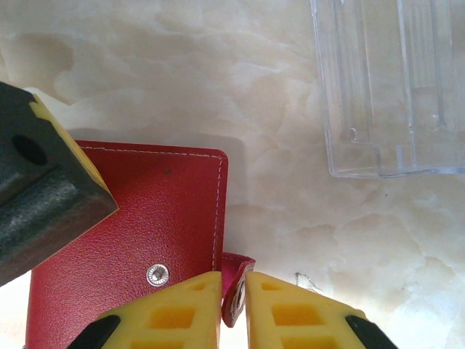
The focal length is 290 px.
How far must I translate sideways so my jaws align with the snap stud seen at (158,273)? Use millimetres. 30 millimetres to the left
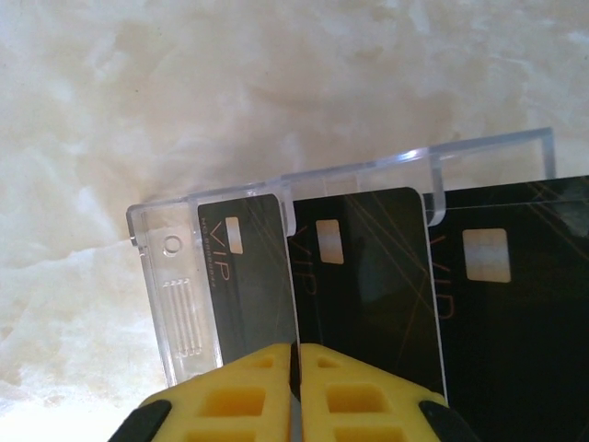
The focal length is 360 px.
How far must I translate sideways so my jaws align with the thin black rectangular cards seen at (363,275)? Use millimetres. 17 millimetres to the right
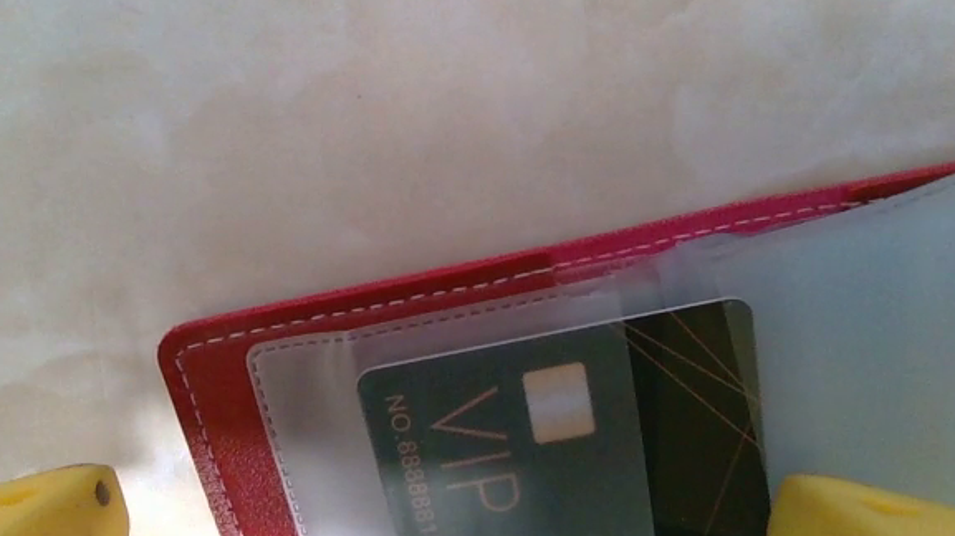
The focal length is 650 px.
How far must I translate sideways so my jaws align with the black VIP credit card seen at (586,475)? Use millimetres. 20 millimetres to the right
